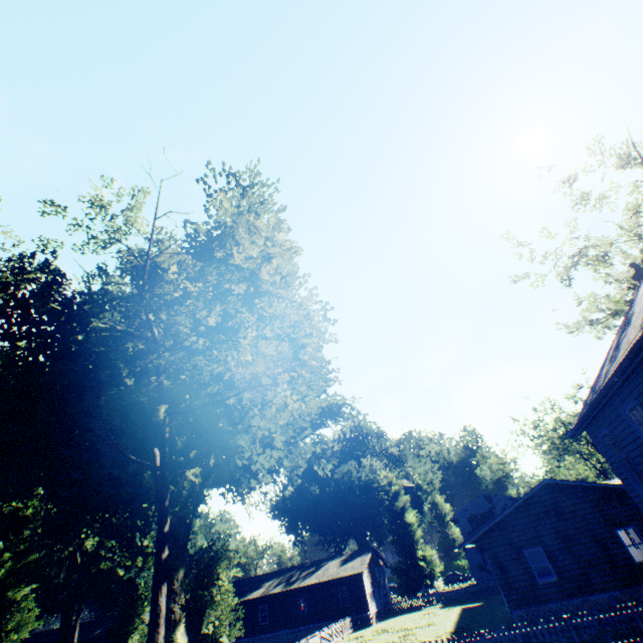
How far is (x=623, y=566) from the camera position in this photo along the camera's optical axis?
17.4 metres

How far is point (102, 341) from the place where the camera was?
1252cm

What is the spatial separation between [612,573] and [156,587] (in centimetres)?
2289

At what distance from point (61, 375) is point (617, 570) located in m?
29.4

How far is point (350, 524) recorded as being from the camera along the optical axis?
51812 millimetres

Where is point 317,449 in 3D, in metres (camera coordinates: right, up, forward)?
(-0.47, -17.03, 42.75)

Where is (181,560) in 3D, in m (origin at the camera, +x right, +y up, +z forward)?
(-10.63, -18.09, 24.38)

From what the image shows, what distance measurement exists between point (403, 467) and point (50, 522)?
169 ft

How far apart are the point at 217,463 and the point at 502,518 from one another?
60.3 ft

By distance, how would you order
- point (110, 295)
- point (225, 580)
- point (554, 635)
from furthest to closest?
point (225, 580)
point (554, 635)
point (110, 295)

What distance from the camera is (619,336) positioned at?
1121 centimetres

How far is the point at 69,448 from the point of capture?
68.5 feet

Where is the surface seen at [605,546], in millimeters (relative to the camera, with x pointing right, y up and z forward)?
(15973, -12637, 18094)

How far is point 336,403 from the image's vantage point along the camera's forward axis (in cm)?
4269

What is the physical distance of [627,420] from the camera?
8836 millimetres

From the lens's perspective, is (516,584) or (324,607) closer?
(516,584)

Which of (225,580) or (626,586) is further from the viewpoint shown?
(225,580)

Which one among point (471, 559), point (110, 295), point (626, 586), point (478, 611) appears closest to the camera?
point (110, 295)

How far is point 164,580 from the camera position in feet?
37.9

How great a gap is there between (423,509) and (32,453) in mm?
63162

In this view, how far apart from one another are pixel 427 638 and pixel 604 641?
13490 mm

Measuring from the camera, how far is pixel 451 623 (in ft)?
82.6

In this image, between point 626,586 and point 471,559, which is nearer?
point 626,586
